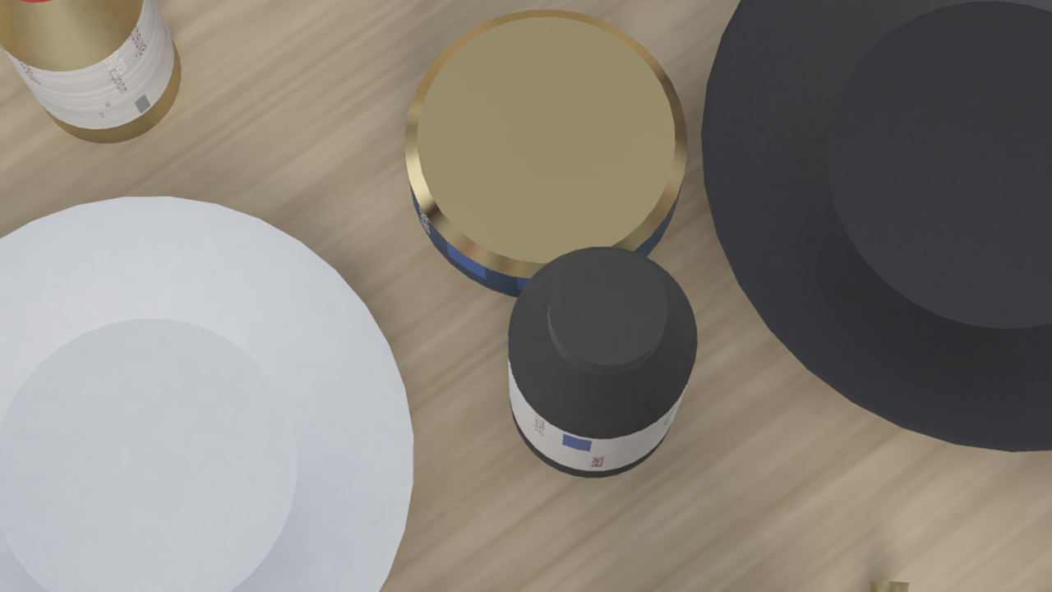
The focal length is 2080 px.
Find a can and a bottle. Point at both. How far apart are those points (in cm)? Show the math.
Can: at (543, 145), depth ≈ 62.0 cm
Bottle: at (599, 360), depth ≈ 51.9 cm
Difference across the image ≈ 6.2 cm
Depth difference = 62.0 − 51.9 = 10.1 cm
Total distance = √(difference across the image² + depth difference²) = √(6.2² + 10.1²) = 11.9 cm
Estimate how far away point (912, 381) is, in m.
0.625
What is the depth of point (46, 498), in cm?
62.6
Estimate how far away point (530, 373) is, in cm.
55.0
